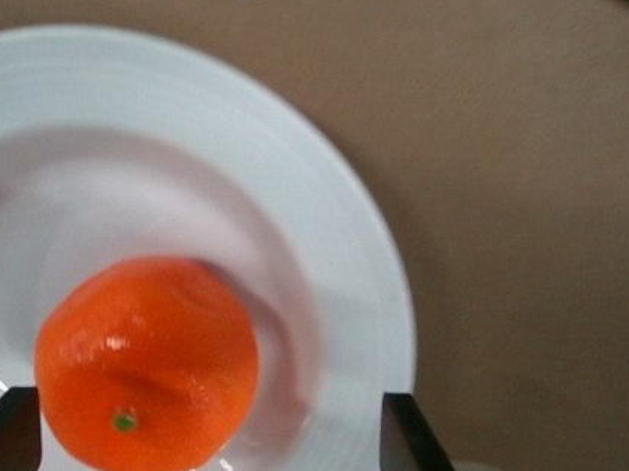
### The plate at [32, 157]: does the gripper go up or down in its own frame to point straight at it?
up

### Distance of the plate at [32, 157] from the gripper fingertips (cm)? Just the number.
10.8

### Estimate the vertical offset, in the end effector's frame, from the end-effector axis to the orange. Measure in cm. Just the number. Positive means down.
-1.8

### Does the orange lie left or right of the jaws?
left

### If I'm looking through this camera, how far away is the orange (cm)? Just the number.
16.9

